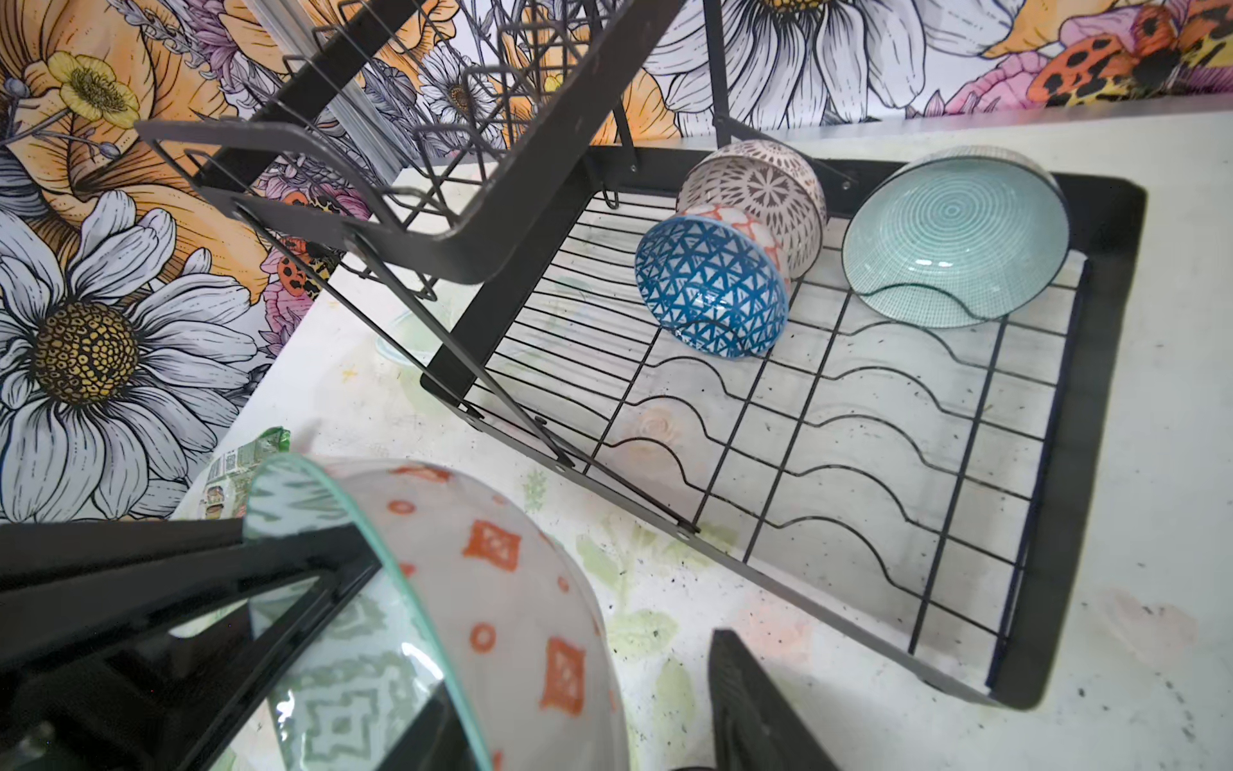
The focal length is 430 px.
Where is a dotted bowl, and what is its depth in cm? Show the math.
Location: (768, 187)
Edges: (701, 161), (822, 233)
Size in pixels = √((822 − 701)² + (233 − 161)²) = 141 px
Real size ≈ 9.6 cm
Depth = focal length × real size / size in pixels = 430 × 9.6 / 141 = 29.3 cm
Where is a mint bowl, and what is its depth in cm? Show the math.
Location: (954, 233)
Edges: (935, 154), (975, 323)
Size in pixels = √((975 − 935)² + (323 − 154)²) = 174 px
Real size ≈ 10.9 cm
Depth = focal length × real size / size in pixels = 430 × 10.9 / 174 = 26.9 cm
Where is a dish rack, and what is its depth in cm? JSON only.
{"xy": [1105, 220], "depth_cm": 26.8}
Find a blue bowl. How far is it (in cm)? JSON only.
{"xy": [710, 286], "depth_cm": 35.3}
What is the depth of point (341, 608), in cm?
12.4
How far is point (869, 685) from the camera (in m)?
0.242
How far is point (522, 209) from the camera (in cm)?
12.9
